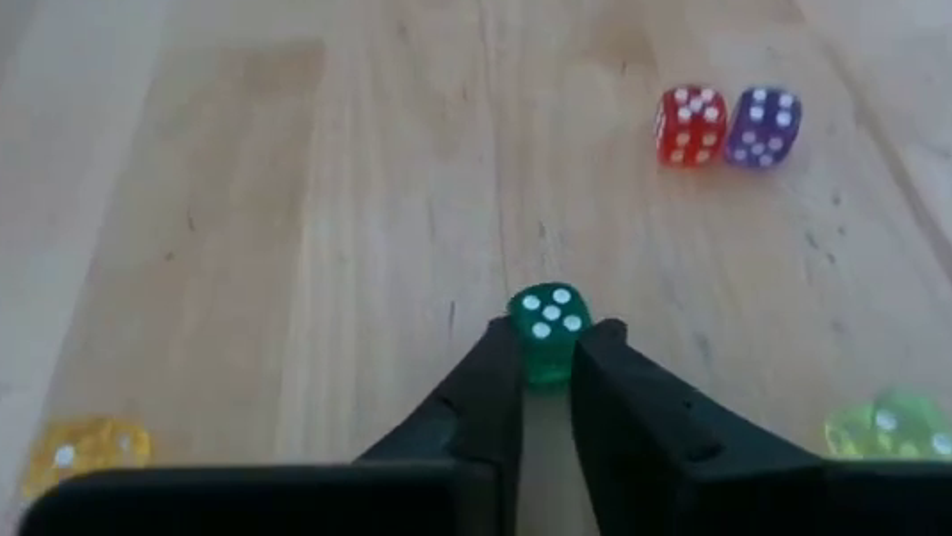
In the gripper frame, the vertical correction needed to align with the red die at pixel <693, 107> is 4 cm up.
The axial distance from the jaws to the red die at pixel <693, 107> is 3 cm.
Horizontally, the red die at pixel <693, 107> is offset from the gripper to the right.
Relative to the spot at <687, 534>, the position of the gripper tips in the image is higher.
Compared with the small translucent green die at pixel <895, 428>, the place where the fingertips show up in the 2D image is higher.
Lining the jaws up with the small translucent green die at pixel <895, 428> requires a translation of 6 cm right and 0 cm down.
